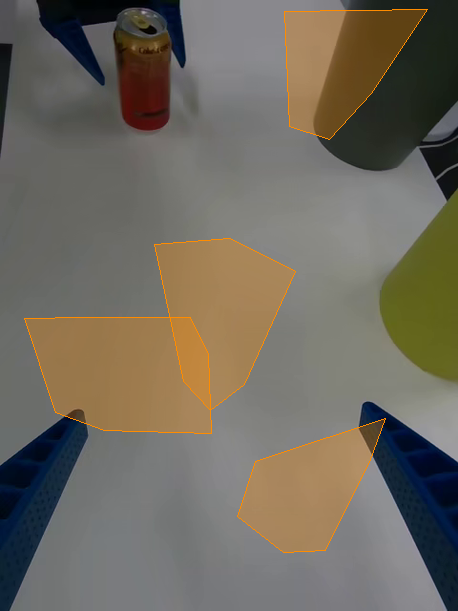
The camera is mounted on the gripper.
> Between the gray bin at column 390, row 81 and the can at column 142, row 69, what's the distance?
28.4 cm
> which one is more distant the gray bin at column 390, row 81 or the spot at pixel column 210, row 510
the gray bin at column 390, row 81
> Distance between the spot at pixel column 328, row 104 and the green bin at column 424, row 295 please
31.4 cm
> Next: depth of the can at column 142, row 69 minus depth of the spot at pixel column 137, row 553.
12.3 cm
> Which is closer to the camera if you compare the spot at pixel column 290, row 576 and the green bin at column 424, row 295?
the spot at pixel column 290, row 576
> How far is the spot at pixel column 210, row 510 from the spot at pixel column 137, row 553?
6.3 cm
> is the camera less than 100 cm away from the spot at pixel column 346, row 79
yes
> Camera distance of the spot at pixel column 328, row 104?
51.9 cm
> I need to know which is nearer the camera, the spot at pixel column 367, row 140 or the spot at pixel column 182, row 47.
the spot at pixel column 182, row 47
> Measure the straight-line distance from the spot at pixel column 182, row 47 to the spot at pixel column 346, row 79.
20.6 cm
